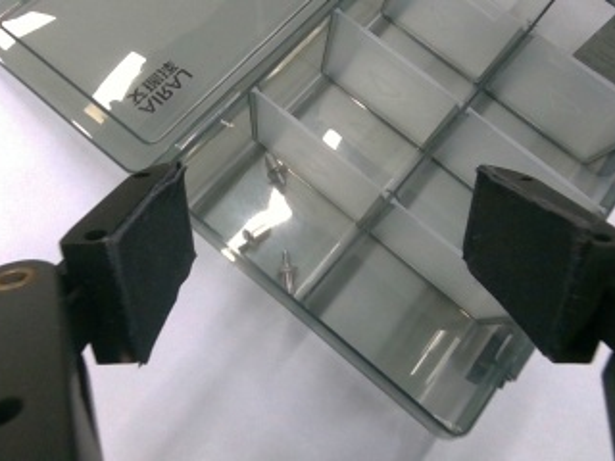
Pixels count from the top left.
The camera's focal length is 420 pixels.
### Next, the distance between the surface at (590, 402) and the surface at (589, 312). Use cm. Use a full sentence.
The segment joining the surface at (590, 402) and the surface at (589, 312) has a length of 12.9 cm.

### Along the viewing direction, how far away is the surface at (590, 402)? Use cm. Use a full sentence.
Along the camera's viewing axis, the surface at (590, 402) is 17.4 cm out.

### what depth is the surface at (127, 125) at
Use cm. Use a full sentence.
The distance from the camera to the surface at (127, 125) is 16.8 cm.

